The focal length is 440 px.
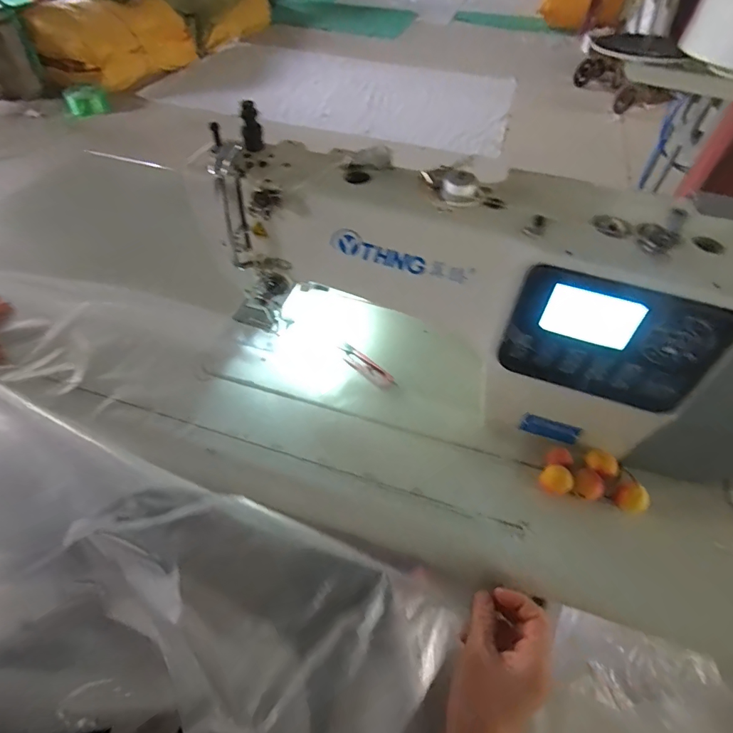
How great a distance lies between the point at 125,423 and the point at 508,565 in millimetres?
407

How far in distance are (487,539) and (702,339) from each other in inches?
9.39

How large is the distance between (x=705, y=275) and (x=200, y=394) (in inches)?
18.54

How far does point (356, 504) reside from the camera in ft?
1.425

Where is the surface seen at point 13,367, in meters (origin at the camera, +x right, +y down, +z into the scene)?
(-0.400, 0.001, 0.495)

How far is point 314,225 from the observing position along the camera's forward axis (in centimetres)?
38.1

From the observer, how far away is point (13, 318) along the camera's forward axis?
0.548 metres

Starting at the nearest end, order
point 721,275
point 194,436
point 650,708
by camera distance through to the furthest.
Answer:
point 721,275
point 194,436
point 650,708

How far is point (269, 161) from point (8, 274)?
0.448 meters

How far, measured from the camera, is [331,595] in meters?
0.349

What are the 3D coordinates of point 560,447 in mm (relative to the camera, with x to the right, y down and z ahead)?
(192, 81, 433)

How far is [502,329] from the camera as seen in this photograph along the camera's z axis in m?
0.362

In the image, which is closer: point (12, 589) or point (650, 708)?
point (12, 589)

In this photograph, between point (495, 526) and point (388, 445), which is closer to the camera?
point (495, 526)

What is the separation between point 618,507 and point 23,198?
95.0cm

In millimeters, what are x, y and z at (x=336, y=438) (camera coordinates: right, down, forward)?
(-32, 78, 474)

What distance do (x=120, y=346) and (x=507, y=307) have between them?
0.447 m

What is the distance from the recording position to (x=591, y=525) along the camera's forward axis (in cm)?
42.1

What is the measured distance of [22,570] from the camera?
364 mm

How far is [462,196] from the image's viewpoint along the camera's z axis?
343mm

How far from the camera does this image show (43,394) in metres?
0.471

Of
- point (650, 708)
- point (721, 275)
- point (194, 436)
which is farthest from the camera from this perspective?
point (650, 708)

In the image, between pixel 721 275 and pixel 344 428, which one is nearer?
pixel 721 275
